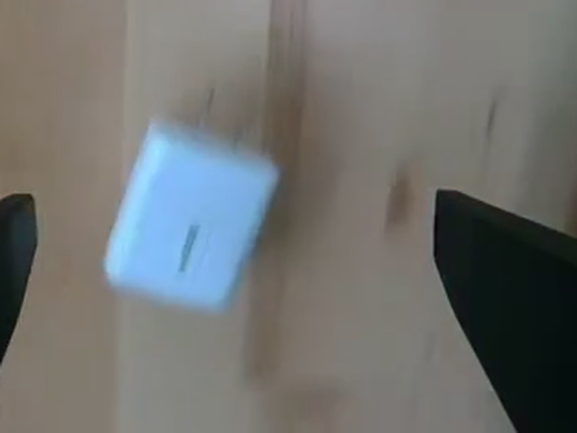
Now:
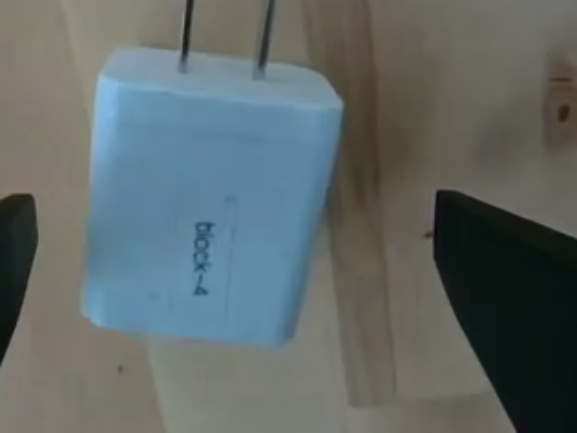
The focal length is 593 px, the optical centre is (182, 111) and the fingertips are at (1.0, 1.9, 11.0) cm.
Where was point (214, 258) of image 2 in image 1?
[194, 251]
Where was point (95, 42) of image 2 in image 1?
[140, 109]
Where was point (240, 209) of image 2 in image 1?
[210, 227]
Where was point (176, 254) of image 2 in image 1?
[173, 243]
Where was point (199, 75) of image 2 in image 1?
[203, 144]
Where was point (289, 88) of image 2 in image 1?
[253, 160]
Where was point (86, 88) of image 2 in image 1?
[129, 136]
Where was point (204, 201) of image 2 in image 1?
[193, 217]
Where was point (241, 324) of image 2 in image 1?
[201, 293]
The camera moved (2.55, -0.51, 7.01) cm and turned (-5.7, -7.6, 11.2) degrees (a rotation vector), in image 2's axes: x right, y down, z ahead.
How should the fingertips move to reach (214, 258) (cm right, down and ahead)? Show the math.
Match in image 1: (194, 251)
Lens distortion: small
With the camera's turn undone = (194, 251) rotated by (5.7, 7.6, -11.2) degrees = (293, 179)
Parallax in x = 293 − 214 = 79 px
Pixels from centre = 293 − 182 = 111 px
Depth = (focal length × move right − pixels from centre × move ahead) ÷ parallax = (593 × 2.55 − 111 × 7.01) ÷ 79 = (1512.15 − 778.11) ÷ 79 = 734.04 ÷ 79 = 9.3 cm
Right of the camera = (x − centre x) × depth ÷ focal length = (214 − 182) × 9.3 ÷ 593 = 0.5 cm
Down from the camera = (y − centre y) × depth ÷ focal length = (258 − 111) × 9.3 ÷ 593 = 2.3 cm
From the fingertips = (right, down, depth) − fingertips = (0.5, 2.3, 9.3) − (1.0, 1.9, 11.0) = (-0.5, 0.4, -1.7) cm
Between the fingers? yes
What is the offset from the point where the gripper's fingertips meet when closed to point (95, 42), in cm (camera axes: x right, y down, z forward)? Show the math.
Match in image 1: (140, 109)
Lens distortion: small
With the camera's turn undone = (140, 109) rotated by (5.7, 7.6, -11.2) degrees = (213, 51)
Parallax in x = 213 − 95 = 118 px
Pixels from centre = 213 − 182 = 31 px
Depth = (focal length × move right − pixels from centre × move ahead) ÷ parallax = (593 × 2.55 − 31 × 7.01) ÷ 118 = (1512.15 − 217.31) ÷ 118 = 1294.84 ÷ 118 = 11.0 cm
Right of the camera = (x − centre x) × depth ÷ focal length = (95 − 182) × 11.0 ÷ 593 = -1.6 cm
Down from the camera = (y − centre y) × depth ÷ focal length = (42 − 111) × 11.0 ÷ 593 = -1.3 cm
From the fingertips = (right, down, depth) − fingertips = (-1.6, -1.3, 11.0) − (1.0, 1.9, 11.0) = (-2.6, -3.2, 0.0) cm
Between the fingers? no
